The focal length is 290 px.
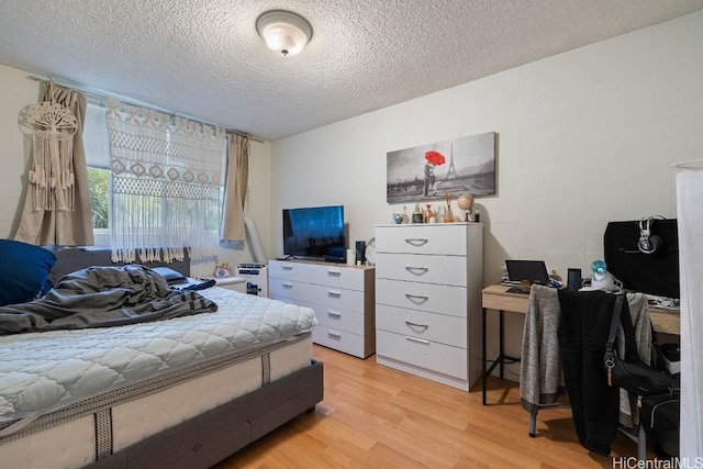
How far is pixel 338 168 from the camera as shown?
344cm

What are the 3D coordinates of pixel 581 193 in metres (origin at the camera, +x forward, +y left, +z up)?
(2.07, -1.62, 0.29)

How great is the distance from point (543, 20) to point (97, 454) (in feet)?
10.0

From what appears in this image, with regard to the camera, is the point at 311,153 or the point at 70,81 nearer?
the point at 70,81

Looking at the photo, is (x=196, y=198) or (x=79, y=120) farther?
(x=196, y=198)

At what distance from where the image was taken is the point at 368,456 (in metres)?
1.53

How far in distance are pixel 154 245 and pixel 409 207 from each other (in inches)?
103

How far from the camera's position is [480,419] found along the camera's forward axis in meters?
1.85

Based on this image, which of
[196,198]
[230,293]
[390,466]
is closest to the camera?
[390,466]

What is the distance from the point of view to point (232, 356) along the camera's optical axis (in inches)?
59.6

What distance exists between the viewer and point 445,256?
2.24 m

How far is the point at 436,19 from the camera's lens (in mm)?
1758

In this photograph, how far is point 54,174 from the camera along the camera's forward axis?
2393mm

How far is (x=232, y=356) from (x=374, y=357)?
1615 millimetres

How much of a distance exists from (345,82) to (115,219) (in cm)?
246

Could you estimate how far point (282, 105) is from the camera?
2.98 m

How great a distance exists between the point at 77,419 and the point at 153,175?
2.51 meters

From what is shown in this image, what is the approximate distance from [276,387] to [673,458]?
2.01m

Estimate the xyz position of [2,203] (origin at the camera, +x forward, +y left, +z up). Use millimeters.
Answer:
(2277, 2695, 238)

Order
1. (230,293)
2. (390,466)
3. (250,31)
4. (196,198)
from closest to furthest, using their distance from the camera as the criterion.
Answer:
1. (390,466)
2. (250,31)
3. (230,293)
4. (196,198)

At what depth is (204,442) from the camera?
4.44 ft

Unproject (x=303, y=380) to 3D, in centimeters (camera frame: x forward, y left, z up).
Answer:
(178, 29, -88)

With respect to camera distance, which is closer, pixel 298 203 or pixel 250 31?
pixel 250 31
